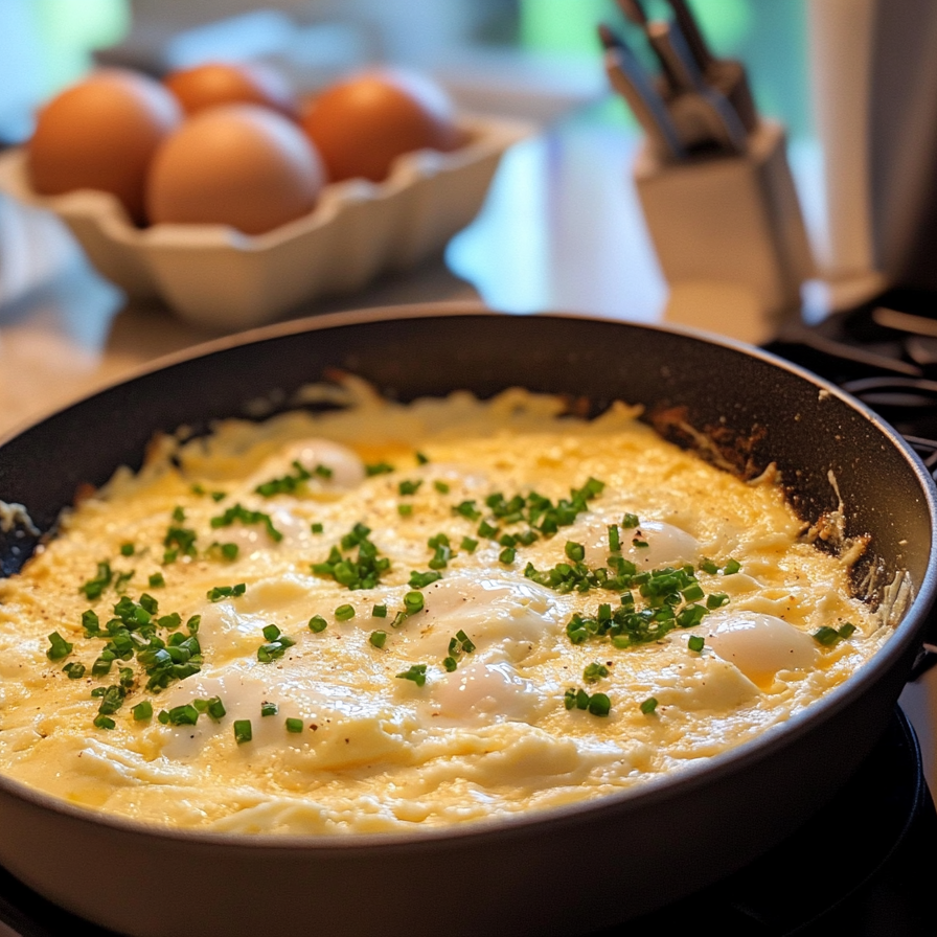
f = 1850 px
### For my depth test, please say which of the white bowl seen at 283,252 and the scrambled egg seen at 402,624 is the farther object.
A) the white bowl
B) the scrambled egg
A

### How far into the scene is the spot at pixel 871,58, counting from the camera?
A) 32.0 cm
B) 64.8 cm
B

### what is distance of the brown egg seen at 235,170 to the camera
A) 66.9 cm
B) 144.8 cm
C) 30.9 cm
A

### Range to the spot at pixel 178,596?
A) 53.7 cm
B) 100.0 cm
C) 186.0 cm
A

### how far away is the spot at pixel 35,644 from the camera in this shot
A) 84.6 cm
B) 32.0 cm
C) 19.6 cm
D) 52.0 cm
D

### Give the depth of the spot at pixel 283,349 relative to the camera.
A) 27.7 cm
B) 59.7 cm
B

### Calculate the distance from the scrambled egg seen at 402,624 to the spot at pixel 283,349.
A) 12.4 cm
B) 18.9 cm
A

